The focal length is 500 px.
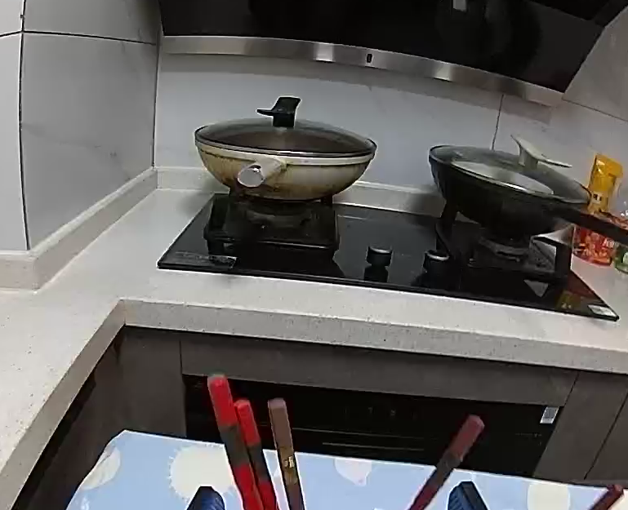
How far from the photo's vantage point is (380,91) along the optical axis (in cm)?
110.4

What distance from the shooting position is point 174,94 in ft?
3.64

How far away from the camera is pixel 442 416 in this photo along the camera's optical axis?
708 mm

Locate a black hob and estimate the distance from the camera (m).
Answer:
(382, 255), 0.773 m

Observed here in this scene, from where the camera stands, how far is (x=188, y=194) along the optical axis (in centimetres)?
112.5

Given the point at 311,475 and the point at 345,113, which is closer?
the point at 311,475

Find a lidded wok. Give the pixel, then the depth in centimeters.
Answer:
[284,155], 76.7 centimeters

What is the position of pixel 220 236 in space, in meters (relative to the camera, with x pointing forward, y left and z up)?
(0.830, 0.154, 0.034)

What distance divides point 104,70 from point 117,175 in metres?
0.22

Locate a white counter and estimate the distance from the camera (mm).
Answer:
[413,322], 647 mm

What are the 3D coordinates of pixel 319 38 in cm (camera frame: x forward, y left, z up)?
(100.0, -0.8, 46.4)

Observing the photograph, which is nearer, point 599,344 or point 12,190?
point 12,190

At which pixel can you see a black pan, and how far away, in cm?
(514, 192), 78.7 cm

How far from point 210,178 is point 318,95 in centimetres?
31.5

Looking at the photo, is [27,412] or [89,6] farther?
[89,6]

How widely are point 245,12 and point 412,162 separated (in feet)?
1.68

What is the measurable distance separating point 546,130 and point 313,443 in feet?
3.00

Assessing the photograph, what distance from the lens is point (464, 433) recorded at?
21.9 cm

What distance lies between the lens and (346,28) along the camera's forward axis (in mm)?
974

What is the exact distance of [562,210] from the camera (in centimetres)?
75.9

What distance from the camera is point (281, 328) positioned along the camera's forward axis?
641mm
